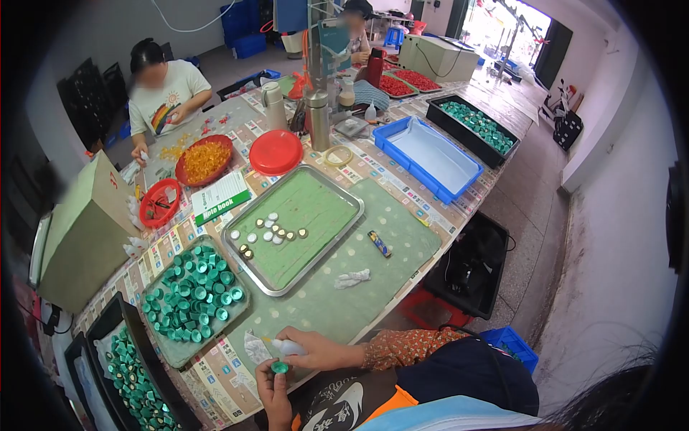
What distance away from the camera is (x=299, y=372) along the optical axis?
36.8cm

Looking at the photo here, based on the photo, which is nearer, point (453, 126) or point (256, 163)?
point (256, 163)

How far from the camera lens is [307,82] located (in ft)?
2.00

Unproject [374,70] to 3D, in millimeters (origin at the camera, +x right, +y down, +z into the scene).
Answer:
(136, -708, 904)

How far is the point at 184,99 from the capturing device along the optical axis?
2.753 ft

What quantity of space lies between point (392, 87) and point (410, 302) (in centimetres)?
122.2

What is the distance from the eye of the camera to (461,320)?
0.79m

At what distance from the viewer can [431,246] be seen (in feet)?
1.88

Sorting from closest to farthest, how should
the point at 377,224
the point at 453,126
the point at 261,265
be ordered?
the point at 261,265 → the point at 377,224 → the point at 453,126

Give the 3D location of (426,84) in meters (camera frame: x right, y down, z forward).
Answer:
(0.517, -0.855, 1.184)

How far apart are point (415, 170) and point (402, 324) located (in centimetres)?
88.3

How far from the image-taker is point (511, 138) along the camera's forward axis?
33.63 inches

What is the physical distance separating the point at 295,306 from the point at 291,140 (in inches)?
20.65

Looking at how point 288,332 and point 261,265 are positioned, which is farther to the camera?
point 261,265

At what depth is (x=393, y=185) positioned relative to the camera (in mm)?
681

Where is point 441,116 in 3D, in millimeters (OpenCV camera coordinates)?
(437, -458, 877)

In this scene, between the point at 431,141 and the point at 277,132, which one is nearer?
the point at 277,132

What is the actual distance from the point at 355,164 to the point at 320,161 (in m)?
0.12

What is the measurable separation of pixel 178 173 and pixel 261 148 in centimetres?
33.4

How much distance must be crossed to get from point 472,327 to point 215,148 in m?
1.67

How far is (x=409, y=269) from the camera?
1.758 feet

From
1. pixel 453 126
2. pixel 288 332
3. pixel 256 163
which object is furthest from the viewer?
pixel 453 126

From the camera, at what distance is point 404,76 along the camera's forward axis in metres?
1.22
